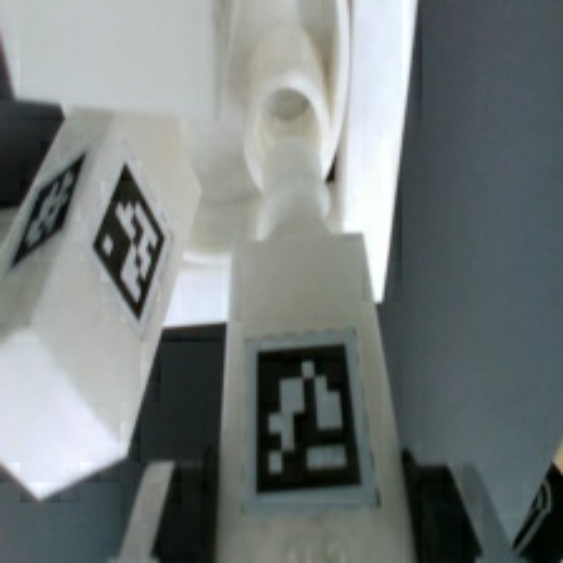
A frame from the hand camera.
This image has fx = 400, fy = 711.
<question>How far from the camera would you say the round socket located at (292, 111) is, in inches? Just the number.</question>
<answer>6.5</answer>
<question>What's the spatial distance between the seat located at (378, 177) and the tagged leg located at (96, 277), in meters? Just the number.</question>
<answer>0.102</answer>
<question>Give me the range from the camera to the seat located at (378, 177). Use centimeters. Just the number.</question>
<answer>15.5</answer>
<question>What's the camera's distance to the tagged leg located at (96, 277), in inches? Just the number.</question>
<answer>4.4</answer>
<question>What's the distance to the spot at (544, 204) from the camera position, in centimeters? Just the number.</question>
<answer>20.1</answer>
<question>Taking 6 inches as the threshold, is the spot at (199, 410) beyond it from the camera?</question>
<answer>Yes.</answer>
